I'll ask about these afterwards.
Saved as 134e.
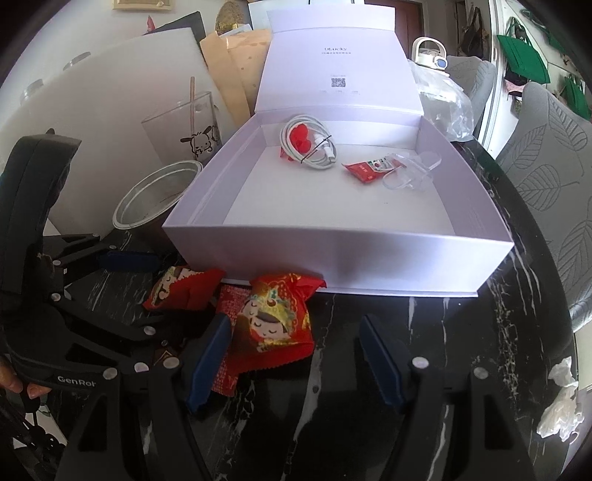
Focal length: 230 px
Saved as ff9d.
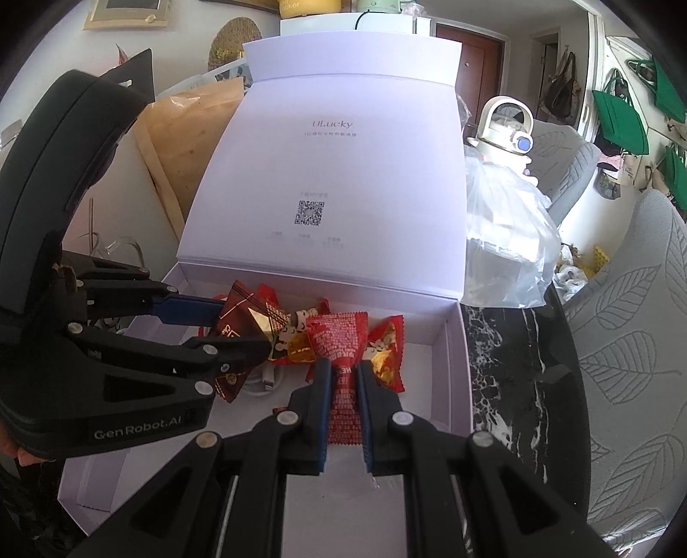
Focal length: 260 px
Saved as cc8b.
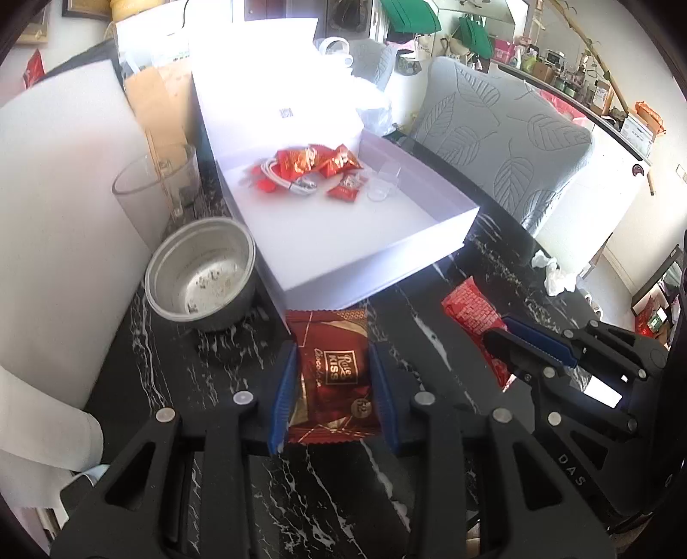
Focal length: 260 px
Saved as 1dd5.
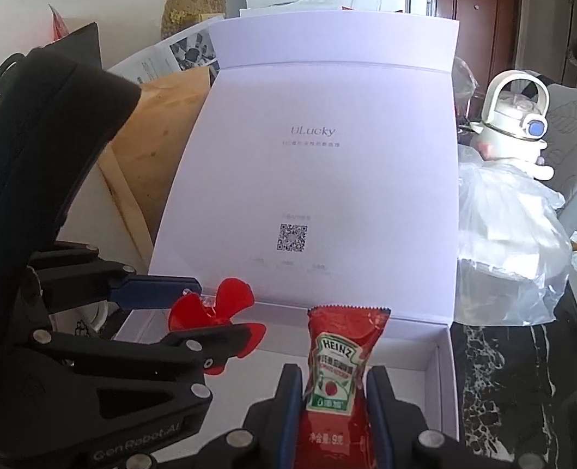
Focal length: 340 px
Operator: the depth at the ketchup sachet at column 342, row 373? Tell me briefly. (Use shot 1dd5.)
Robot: Somewhere near 113 millimeters.
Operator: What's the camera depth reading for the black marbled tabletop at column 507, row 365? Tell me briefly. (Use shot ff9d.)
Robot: Somewhere near 190 millimeters.
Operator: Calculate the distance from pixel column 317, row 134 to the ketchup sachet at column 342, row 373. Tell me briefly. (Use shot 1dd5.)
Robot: Around 190 millimeters.
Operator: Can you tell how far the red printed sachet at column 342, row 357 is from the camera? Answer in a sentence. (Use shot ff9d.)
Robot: The camera is 120 millimeters from the red printed sachet at column 342, row 357.
